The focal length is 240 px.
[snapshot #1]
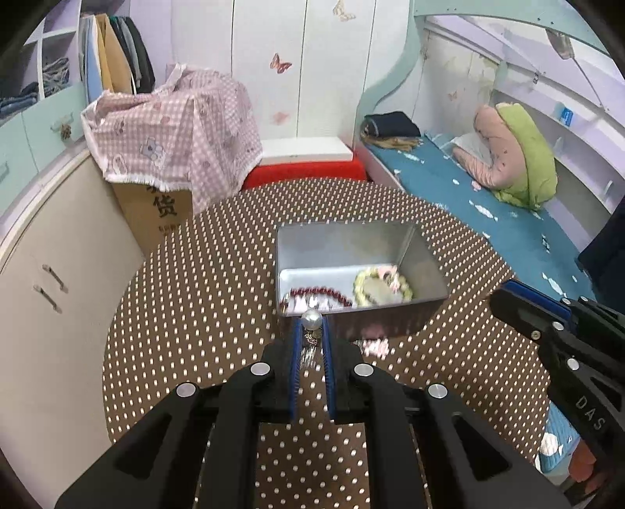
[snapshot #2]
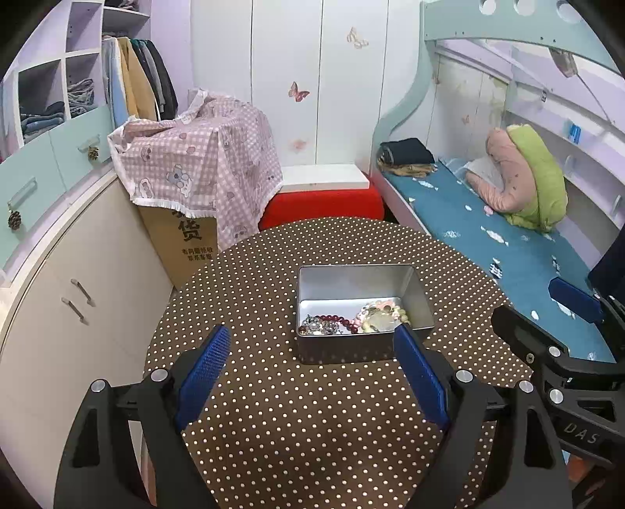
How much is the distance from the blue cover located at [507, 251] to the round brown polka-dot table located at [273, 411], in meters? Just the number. 1.187
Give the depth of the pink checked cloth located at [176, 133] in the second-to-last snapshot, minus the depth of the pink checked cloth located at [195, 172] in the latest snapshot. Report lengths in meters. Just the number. -0.131
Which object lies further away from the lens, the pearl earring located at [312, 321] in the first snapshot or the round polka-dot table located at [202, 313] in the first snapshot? round polka-dot table
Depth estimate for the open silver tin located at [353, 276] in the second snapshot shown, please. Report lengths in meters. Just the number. 0.300
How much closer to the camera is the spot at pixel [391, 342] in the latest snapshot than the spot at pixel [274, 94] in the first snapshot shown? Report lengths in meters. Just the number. 0.964
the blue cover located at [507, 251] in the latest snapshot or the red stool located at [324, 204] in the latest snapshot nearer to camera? blue cover
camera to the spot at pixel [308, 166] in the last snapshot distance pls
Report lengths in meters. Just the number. 1.526
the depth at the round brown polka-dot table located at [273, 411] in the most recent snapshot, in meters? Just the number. 0.224
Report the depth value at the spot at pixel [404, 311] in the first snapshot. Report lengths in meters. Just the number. 0.187
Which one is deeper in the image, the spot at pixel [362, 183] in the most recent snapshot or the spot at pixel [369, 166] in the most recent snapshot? spot at pixel [369, 166] in the most recent snapshot
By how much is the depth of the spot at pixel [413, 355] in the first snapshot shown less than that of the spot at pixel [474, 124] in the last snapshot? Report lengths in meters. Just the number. 1.135
